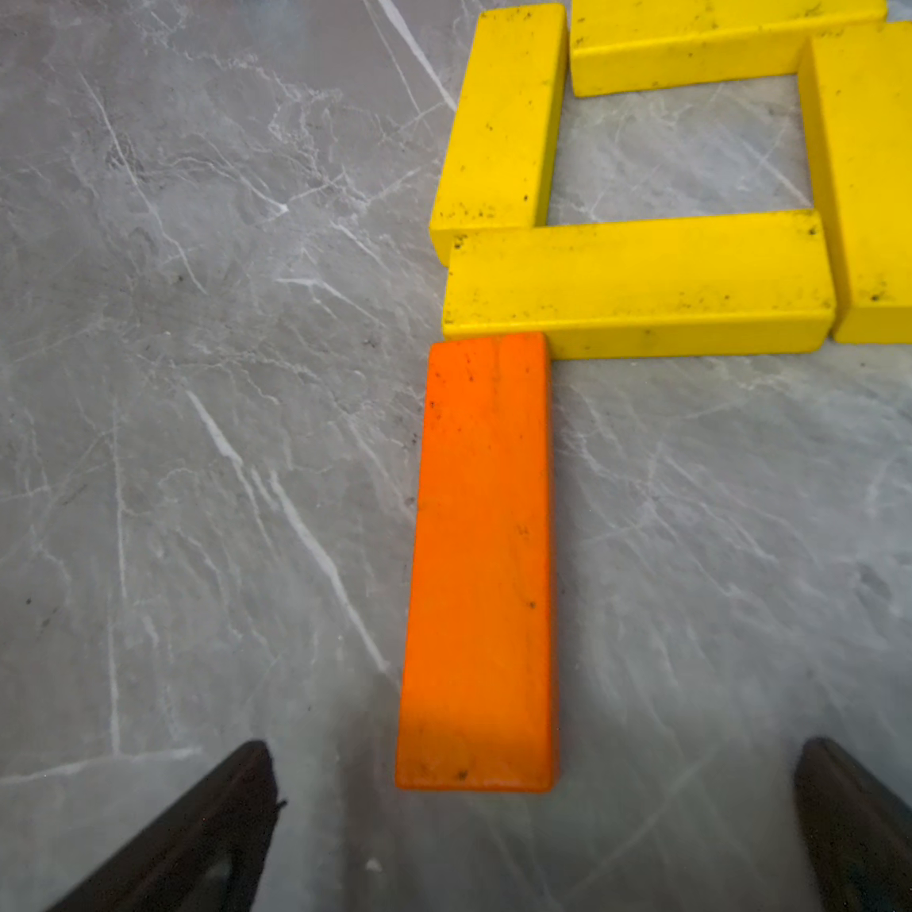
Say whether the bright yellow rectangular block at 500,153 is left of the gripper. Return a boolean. True
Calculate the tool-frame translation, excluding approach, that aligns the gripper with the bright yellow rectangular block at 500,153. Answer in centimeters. 1.1 centimeters left / 9.4 centimeters up.
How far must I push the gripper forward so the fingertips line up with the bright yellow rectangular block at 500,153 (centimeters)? Roughly 10.9 centimeters.
